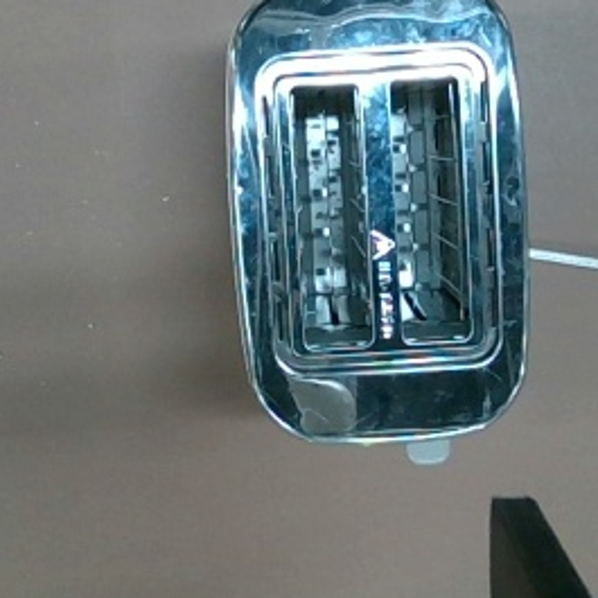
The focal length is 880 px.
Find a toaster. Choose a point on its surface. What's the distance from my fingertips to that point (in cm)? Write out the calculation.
Where the fingertips would meet: pixel (234, 515), depth ~ 16.4 cm
Toaster: pixel (380, 208), depth ~ 46.1 cm
Ahead = object depth - fingertip depth = 46.1 - 16.4 = 29.7 cm
Right of the fingertips ~ 5.7 cm
Down from the fingertips ~ -5.4 cm
Straight-line distance = sqrt(ahead**2 + right**2 + down**2) = sqrt(29.7**2 + 5.7**2 + (-5.4)**2) = 30.7 cm
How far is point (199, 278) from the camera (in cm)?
64.3
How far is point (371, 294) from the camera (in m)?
0.471
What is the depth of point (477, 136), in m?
0.459
